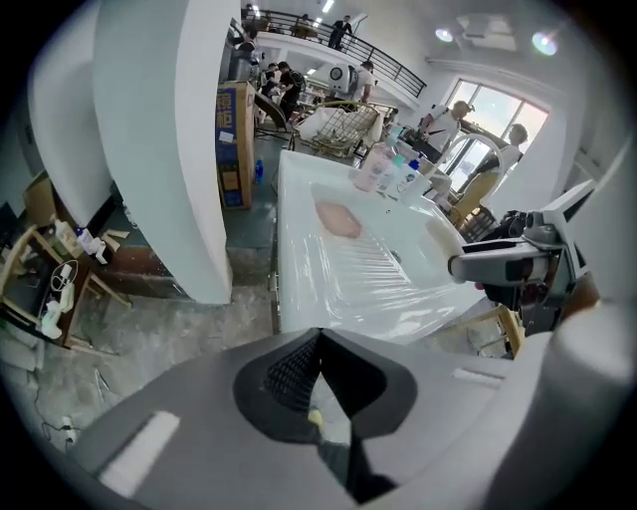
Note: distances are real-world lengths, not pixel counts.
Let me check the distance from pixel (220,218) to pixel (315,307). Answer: 65.2 centimetres
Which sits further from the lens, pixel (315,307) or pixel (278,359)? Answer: pixel (315,307)
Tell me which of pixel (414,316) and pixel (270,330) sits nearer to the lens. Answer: pixel (414,316)
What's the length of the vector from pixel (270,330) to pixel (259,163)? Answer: 115.2 centimetres
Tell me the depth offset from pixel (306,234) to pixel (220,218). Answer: 37.9 centimetres
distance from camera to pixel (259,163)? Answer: 98.8 centimetres
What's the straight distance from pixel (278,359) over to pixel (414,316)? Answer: 21.0 centimetres
